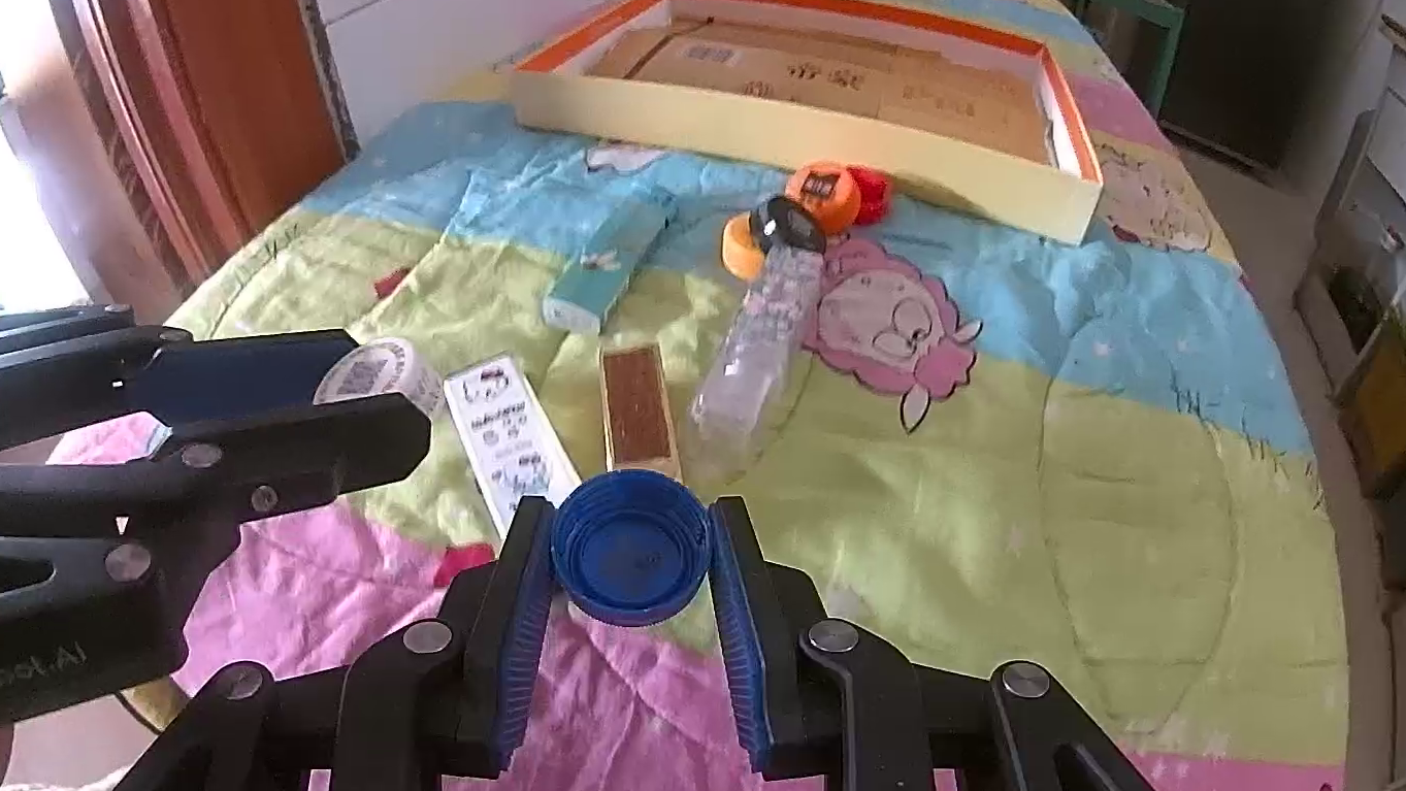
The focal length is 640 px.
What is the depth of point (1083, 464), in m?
0.161
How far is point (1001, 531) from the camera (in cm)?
15.0
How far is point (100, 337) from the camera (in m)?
0.110
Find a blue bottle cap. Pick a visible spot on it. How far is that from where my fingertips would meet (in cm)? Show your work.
Where the fingertips would meet: at (641, 525), depth ~ 12.9 cm
Blue bottle cap: at (627, 539), depth ~ 11.8 cm
Ahead = object depth - fingertip depth = 11.8 - 12.9 = -1.1 cm
Right of the fingertips ~ -0.3 cm
Down from the fingertips ~ 0.0 cm
Distance = sqrt(ahead**2 + right**2 + down**2) = sqrt((-1.1)**2 + (-0.3)**2 + 0.0**2) = 1.1 cm
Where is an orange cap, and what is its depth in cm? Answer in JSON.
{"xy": [822, 186], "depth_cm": 24.1}
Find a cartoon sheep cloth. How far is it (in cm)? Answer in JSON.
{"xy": [885, 326], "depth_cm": 21.0}
